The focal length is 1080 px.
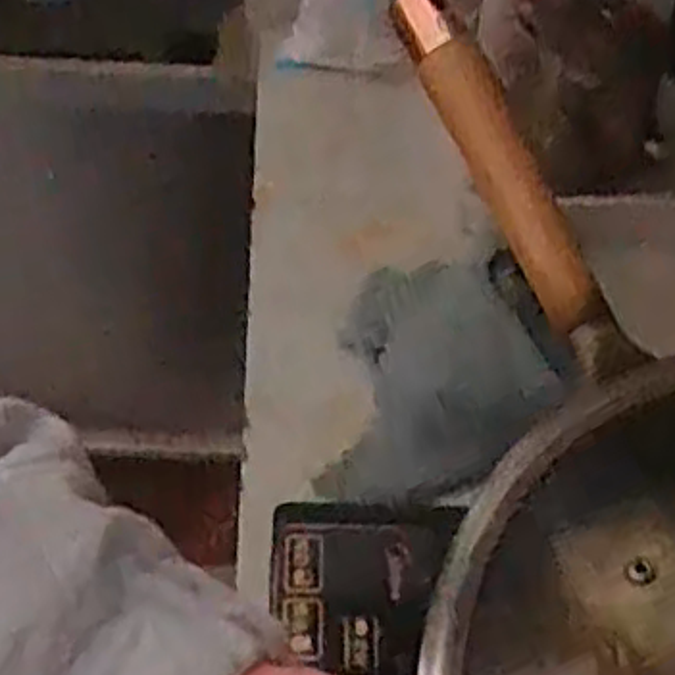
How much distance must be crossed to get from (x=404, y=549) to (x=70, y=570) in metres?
0.313

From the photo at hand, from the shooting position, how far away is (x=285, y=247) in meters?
0.673

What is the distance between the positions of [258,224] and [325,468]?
0.561 ft

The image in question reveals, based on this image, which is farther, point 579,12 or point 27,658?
point 579,12

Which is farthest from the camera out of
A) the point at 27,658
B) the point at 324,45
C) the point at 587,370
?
the point at 324,45

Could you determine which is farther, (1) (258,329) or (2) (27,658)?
(1) (258,329)

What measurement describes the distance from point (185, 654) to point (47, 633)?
0.026 meters

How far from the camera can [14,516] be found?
20.3 cm

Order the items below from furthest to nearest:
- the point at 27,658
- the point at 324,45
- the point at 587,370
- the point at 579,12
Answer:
the point at 324,45
the point at 579,12
the point at 587,370
the point at 27,658

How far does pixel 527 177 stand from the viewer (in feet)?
1.839

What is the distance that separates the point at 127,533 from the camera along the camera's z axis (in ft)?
0.699

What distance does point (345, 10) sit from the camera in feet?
2.438

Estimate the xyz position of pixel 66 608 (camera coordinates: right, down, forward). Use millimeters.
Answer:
(-50, 50, 198)

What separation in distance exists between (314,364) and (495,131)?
6.78 inches

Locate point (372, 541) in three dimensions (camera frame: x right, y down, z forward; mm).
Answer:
(16, 94, 500)

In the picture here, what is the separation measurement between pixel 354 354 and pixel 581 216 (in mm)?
168

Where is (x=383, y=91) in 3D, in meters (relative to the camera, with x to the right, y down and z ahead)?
(0.035, -0.185, 0.807)

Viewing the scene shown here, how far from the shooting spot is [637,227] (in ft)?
2.219

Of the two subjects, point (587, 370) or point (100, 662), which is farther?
point (587, 370)

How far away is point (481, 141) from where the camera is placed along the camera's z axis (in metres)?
0.539

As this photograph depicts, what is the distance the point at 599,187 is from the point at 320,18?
0.229 metres

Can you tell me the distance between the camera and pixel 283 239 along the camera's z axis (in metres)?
0.676

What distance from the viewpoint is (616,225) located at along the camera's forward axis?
2.204 feet
